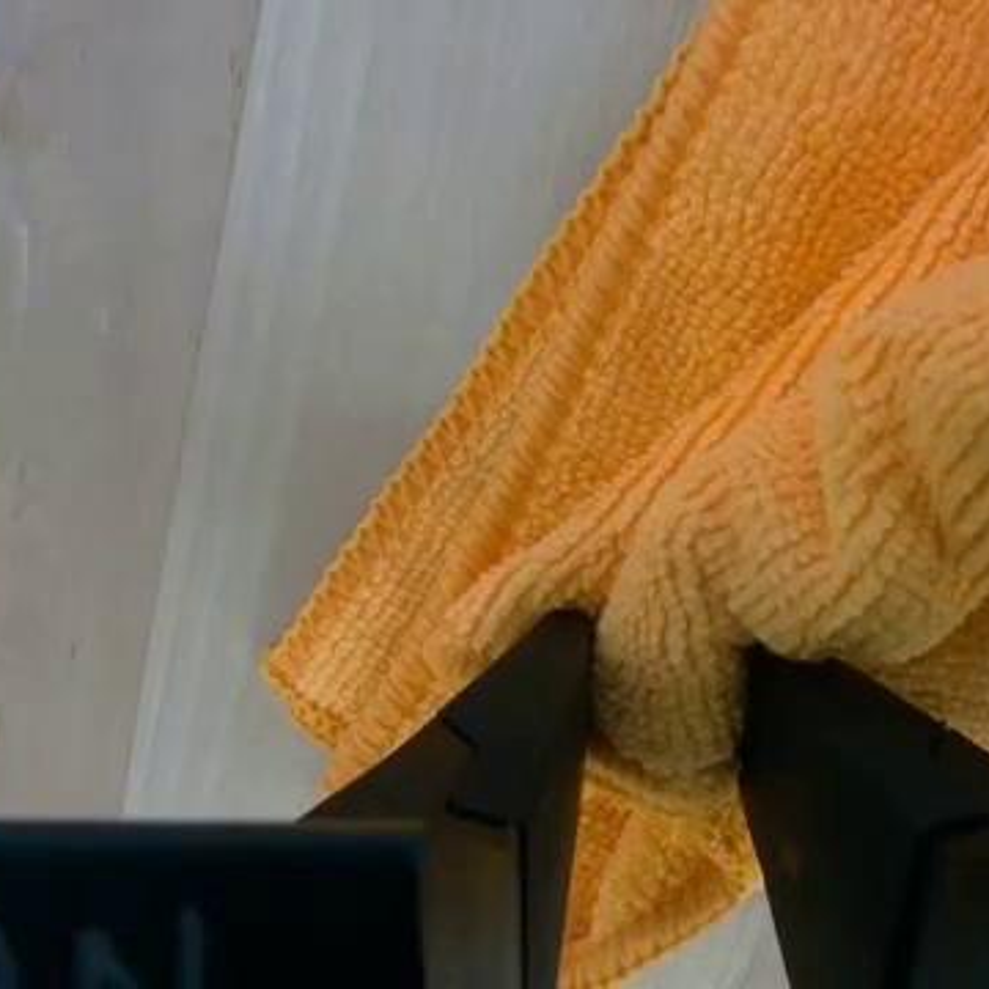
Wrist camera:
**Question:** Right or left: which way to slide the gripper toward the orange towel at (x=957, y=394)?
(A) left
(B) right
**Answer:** B

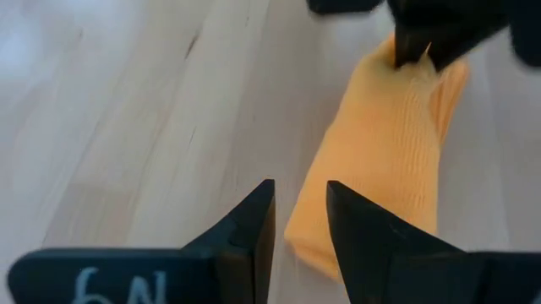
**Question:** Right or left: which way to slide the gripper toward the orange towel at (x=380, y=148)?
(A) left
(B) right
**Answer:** B

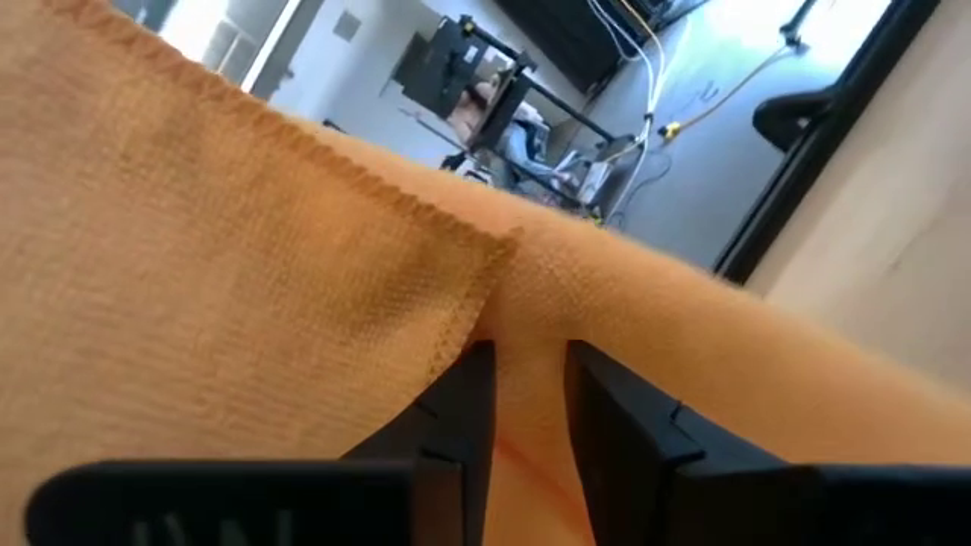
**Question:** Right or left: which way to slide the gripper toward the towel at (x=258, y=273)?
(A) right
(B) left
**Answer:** B

